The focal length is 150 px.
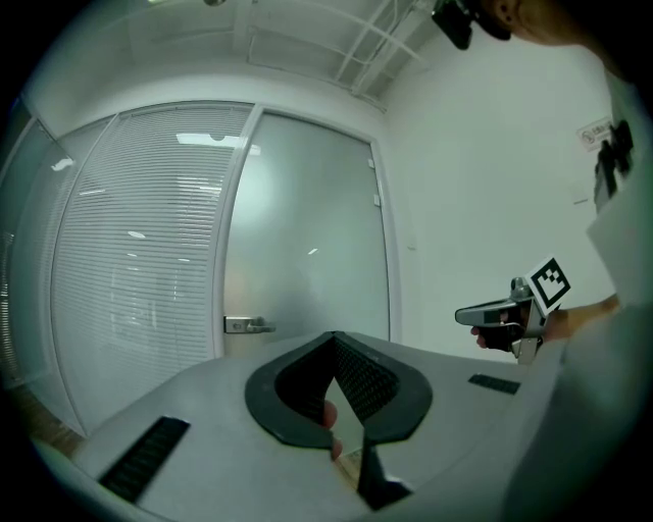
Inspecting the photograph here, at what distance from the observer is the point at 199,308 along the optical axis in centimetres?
48.3

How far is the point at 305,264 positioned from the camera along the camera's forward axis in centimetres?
69.9

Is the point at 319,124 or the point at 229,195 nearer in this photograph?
the point at 229,195

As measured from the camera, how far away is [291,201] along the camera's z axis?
2.360 ft

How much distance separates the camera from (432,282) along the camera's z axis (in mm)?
824

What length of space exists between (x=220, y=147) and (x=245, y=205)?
37.1cm

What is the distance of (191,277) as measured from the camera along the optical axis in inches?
19.17

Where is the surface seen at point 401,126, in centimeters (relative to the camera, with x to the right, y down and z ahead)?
(66.2, -119.2, 104.6)

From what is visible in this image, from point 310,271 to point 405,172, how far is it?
1053 millimetres

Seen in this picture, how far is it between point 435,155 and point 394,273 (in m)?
0.880

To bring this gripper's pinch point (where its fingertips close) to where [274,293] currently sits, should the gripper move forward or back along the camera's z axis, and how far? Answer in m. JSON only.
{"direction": "forward", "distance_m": 0.520}

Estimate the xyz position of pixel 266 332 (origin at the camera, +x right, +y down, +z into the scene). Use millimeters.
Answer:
(-256, 310, 589)

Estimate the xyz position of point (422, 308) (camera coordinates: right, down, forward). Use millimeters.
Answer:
(597, 307, 852)

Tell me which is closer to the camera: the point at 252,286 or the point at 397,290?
the point at 252,286

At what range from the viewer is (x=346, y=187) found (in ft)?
2.826

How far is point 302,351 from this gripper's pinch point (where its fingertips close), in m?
0.037

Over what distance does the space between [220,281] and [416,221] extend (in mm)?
1153

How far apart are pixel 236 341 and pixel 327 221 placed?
691mm

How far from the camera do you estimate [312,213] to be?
2.468ft

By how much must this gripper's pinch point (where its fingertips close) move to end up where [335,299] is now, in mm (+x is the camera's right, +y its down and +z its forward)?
(29, 138, 615)

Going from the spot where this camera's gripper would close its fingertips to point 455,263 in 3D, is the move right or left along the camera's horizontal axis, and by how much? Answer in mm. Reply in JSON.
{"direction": "right", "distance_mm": 706}

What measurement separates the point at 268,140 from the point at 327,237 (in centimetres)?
66.5

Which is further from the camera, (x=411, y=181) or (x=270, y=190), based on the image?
(x=411, y=181)

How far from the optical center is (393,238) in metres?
0.887

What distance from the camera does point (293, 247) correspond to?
690mm
